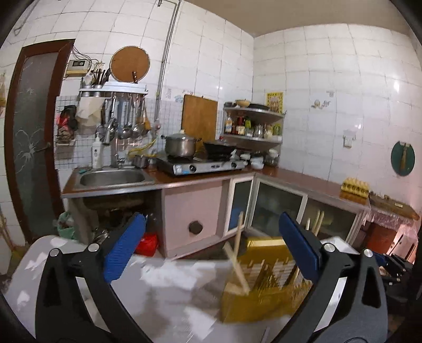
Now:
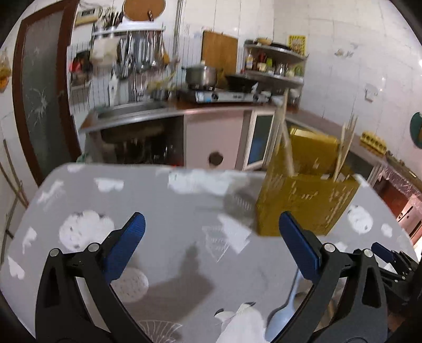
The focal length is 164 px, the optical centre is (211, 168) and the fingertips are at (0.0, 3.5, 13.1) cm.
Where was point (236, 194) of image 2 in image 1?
[202, 288]
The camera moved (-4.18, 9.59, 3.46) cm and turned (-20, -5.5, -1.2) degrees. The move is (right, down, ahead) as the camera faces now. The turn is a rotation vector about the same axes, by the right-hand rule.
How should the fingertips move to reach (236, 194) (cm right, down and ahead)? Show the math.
Match in image 1: (202, 288)
Lens distortion: too large to triangulate
Estimated depth ~ 32.8 cm
Right of the camera ~ 5.1 cm
Down from the camera ~ 5.4 cm
Offset = (right, down, depth) - fingertips = (5.1, 5.4, 32.8) - (0.0, 3.5, 13.1) = (5.1, 1.9, 19.7) cm
Between the fingers? no
